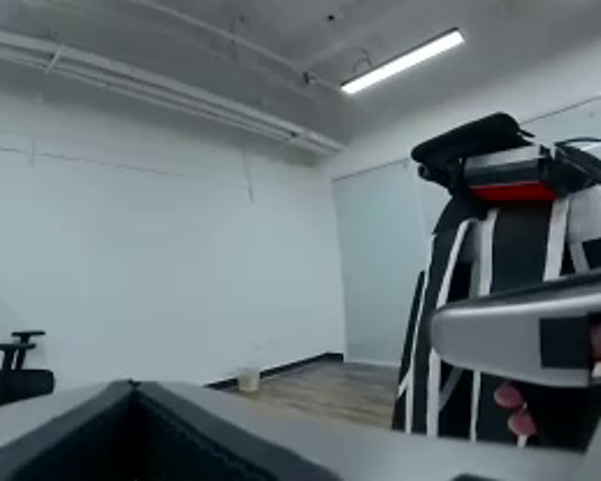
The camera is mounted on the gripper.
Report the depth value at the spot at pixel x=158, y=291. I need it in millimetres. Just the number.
2962
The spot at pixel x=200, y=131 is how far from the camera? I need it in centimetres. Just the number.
367.9
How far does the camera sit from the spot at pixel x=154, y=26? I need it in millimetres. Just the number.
2651
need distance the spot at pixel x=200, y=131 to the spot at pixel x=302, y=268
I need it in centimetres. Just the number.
222.2
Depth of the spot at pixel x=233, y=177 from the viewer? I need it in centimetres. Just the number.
400.3
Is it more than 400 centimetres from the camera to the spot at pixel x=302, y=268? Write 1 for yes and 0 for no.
1
